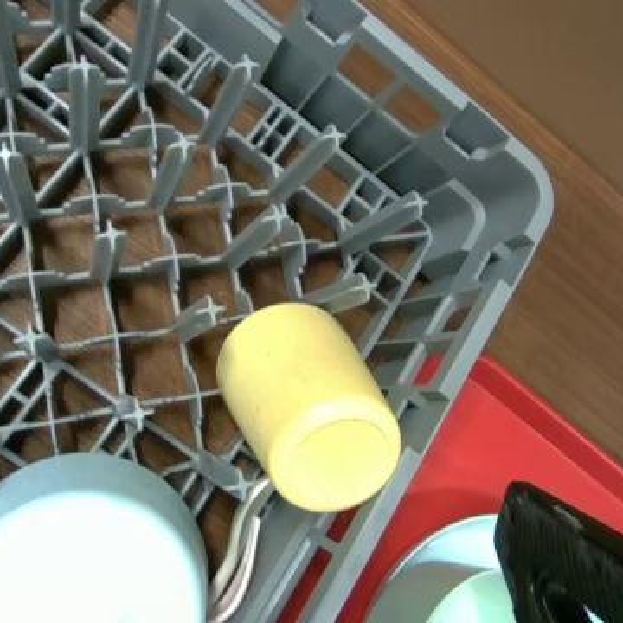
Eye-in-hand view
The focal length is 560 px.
Input: If the frame stays fixed, which way must the picture move to put the red tray near (507, 442) in the centre, left or right?
Output: left
Input: To get rid of the part of the red tray near (507, 442) with a single half-width crop, which side should I cut away, right or left?
Output: right
